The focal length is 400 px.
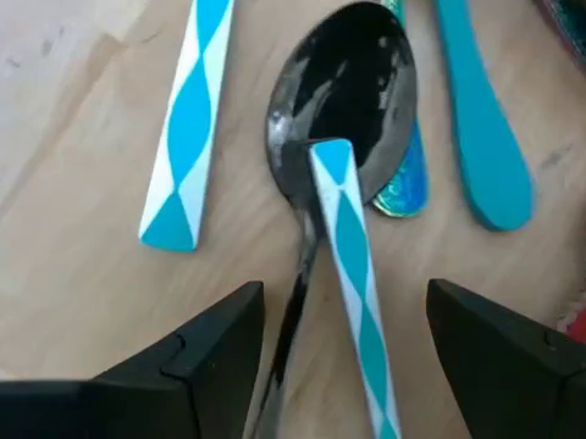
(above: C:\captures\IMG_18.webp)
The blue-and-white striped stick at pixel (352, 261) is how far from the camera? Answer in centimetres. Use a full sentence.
In this image, the depth of the blue-and-white striped stick at pixel (352, 261) is roughly 10.1 cm.
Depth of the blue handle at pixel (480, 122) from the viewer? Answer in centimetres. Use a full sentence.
The scene depth at the blue handle at pixel (480, 122) is 11.4 cm.
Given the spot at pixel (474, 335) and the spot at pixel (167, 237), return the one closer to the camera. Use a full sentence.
In the depth comparison of the spot at pixel (474, 335) and the spot at pixel (167, 237), the closer one is the spot at pixel (474, 335).
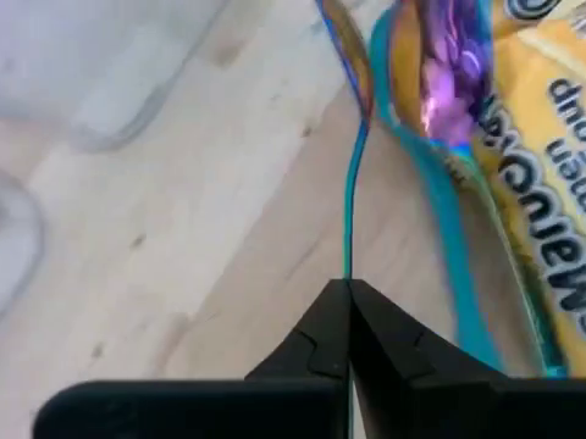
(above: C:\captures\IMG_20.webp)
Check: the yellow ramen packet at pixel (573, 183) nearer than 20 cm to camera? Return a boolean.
true
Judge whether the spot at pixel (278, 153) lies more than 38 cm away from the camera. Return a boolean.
false
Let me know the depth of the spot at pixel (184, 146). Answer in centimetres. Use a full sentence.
The z-distance from the camera to the spot at pixel (184, 146) is 17.2 cm.
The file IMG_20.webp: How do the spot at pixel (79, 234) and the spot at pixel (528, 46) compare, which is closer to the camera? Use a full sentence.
Of the spot at pixel (79, 234) and the spot at pixel (528, 46), the camera is closer to the spot at pixel (528, 46).
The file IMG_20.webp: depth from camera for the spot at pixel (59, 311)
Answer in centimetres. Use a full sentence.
In camera coordinates, the spot at pixel (59, 311) has a depth of 16.4 cm.
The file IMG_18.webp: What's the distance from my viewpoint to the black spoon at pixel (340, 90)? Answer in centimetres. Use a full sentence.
From the lens, the black spoon at pixel (340, 90) is about 10.5 cm away.
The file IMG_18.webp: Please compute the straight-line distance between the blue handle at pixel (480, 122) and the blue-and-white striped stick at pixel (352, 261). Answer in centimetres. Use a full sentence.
The distance from the blue handle at pixel (480, 122) to the blue-and-white striped stick at pixel (352, 261) is 5.7 cm.
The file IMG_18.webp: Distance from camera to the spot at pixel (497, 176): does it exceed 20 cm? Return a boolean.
false
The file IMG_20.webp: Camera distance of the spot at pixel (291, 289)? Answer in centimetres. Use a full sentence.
The picture puts the spot at pixel (291, 289) at a depth of 16.2 cm.
